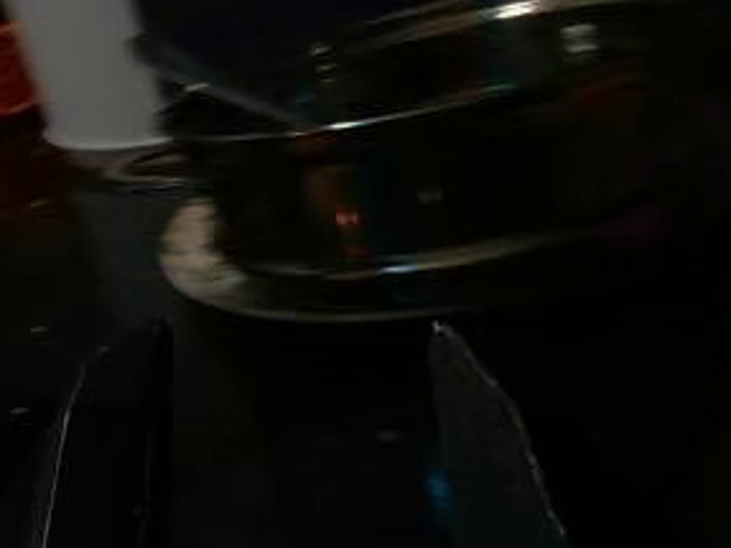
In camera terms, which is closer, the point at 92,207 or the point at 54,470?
the point at 54,470

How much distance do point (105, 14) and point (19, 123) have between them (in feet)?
0.756

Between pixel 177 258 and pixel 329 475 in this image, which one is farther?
pixel 177 258

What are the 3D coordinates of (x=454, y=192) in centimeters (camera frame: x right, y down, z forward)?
(2.1, -2.0, 25.2)

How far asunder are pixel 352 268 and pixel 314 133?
0.123ft

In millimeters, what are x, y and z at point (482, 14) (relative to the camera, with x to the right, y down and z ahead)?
(38, -85, 339)

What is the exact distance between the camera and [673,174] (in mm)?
263

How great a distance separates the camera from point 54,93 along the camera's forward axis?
0.493 meters

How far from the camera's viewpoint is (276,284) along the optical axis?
0.935 ft

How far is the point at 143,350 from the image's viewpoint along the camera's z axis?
0.095 meters

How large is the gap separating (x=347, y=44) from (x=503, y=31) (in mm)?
50

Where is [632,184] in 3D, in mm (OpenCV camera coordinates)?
(64, -22, 259)

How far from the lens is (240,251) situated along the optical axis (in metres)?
0.291

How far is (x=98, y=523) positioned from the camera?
0.074 meters

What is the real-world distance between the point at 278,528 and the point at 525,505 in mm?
134

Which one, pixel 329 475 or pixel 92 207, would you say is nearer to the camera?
pixel 329 475

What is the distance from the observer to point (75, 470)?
78 millimetres

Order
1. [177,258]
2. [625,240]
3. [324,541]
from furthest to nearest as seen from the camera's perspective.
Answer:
[177,258], [625,240], [324,541]

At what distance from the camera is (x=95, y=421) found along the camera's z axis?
84 millimetres

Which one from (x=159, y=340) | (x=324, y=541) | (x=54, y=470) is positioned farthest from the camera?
(x=324, y=541)

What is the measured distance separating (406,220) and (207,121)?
0.067 meters

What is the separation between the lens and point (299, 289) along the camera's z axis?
27.9cm

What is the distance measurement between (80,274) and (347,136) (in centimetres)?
16.3
